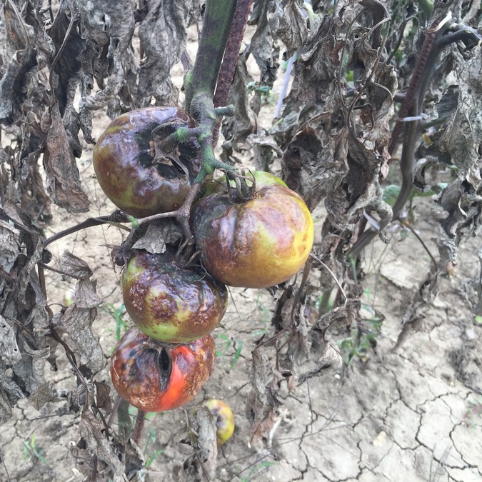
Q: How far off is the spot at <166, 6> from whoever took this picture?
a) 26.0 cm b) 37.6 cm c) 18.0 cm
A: b) 37.6 cm
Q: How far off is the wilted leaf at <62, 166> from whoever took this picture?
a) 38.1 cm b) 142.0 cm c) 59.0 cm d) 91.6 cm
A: a) 38.1 cm
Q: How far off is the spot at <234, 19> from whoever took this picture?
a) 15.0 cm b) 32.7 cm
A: b) 32.7 cm
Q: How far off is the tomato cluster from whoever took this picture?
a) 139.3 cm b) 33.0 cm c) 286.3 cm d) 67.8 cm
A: b) 33.0 cm
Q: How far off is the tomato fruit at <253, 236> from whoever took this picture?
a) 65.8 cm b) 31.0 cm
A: b) 31.0 cm
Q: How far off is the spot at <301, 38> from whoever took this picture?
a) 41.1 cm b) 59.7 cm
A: a) 41.1 cm
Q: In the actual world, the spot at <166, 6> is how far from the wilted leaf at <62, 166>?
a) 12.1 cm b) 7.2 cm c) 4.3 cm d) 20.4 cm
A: a) 12.1 cm
